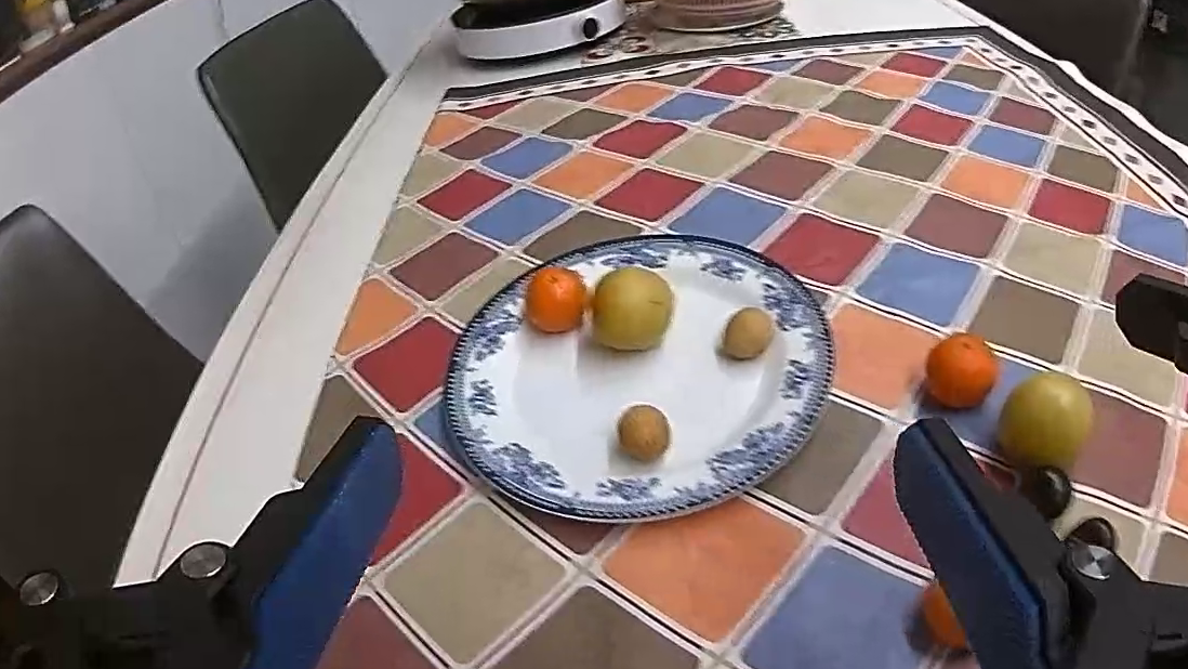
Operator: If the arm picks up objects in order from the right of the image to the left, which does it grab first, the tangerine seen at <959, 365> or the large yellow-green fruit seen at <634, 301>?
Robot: the tangerine
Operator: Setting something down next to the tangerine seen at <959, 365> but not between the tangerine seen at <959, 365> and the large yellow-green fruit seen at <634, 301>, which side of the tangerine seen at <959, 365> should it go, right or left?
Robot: right
